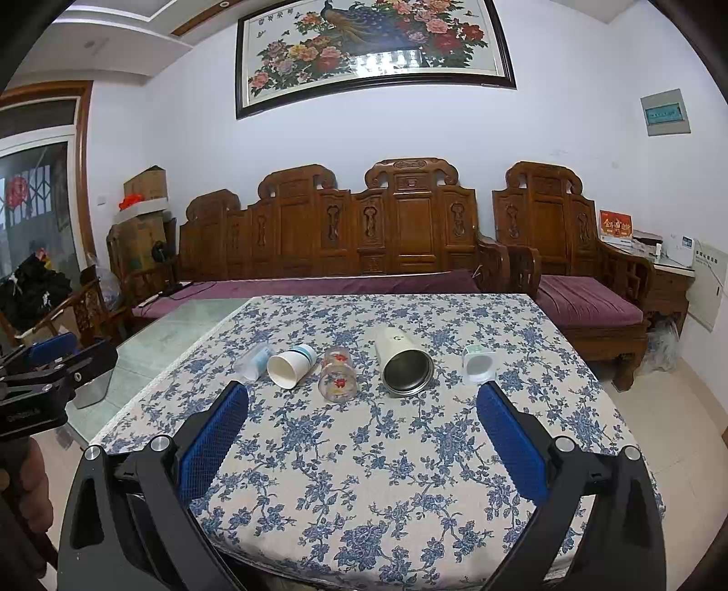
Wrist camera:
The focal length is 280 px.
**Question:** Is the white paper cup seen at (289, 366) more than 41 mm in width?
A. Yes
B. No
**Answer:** A.

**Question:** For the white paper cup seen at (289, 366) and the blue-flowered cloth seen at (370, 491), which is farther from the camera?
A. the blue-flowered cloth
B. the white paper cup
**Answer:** B.

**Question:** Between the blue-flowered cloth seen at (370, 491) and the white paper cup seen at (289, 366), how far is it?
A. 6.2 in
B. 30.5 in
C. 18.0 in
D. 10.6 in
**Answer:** D.

